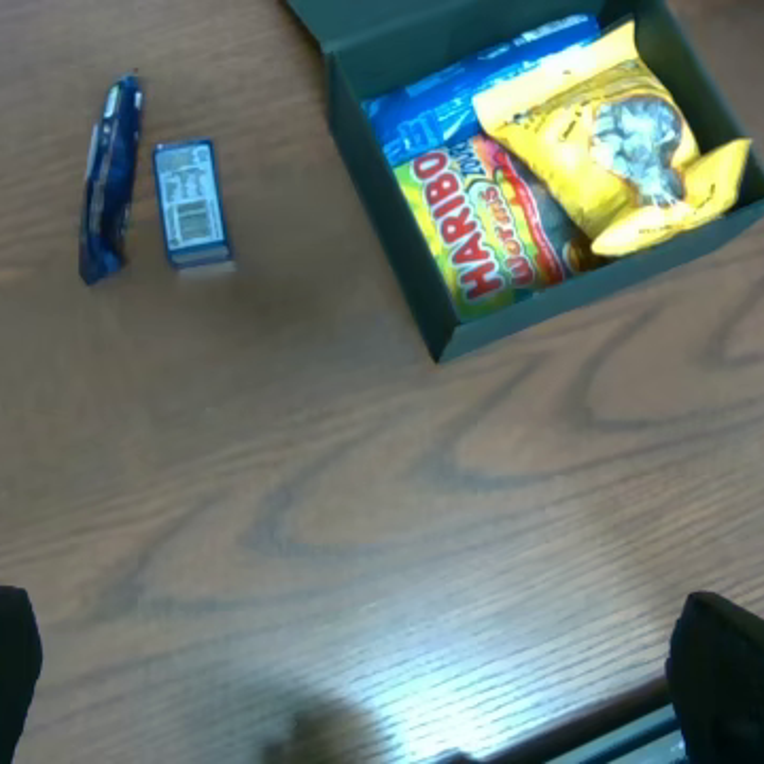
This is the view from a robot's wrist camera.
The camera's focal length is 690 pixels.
Q1. With the gripper at the image centre, which of its sides is more likely to bump the dark blue snack bar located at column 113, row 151, right or left?
A1. Left

Q2. A hand sweeping in sideways from the right side of the frame would come level with which one first, the dark blue snack bar or the blue packet located at column 419, row 115?
A2. The blue packet

